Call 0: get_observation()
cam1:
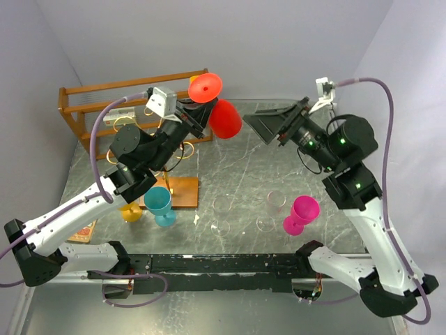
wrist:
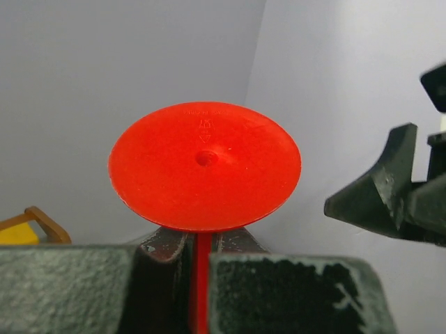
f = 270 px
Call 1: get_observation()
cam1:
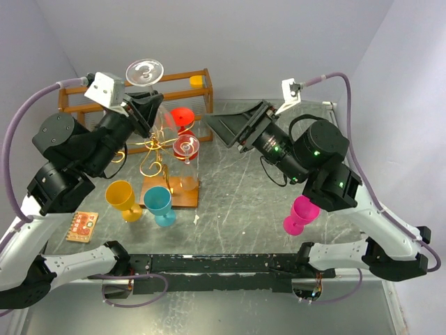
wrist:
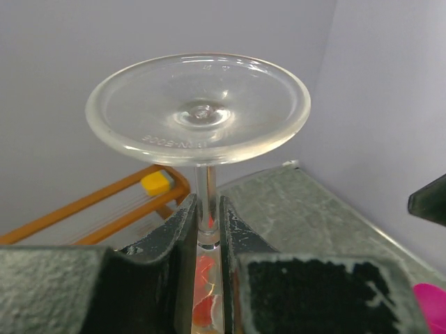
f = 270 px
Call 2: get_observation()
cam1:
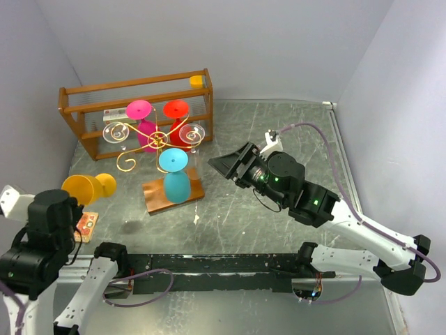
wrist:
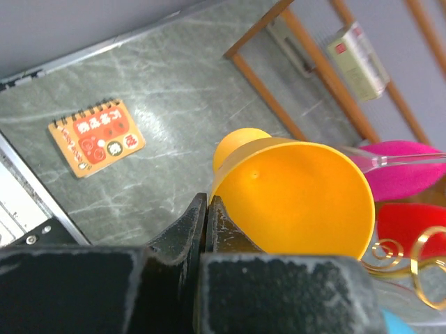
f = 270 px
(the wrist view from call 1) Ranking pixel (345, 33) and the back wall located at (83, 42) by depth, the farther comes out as pixel (345, 33).
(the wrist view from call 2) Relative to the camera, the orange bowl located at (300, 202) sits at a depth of 18.9 cm.
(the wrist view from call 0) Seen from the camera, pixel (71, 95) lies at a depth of 53.8 cm.
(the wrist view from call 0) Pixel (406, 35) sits 56.1 cm from the camera.
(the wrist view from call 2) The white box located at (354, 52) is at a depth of 40.3 cm.
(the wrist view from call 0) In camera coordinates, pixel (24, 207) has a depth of 56.5 cm.
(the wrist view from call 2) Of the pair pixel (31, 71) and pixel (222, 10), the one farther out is pixel (222, 10).
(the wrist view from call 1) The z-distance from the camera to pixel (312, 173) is 107.2 cm.
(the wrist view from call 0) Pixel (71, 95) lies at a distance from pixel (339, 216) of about 54.4 cm.
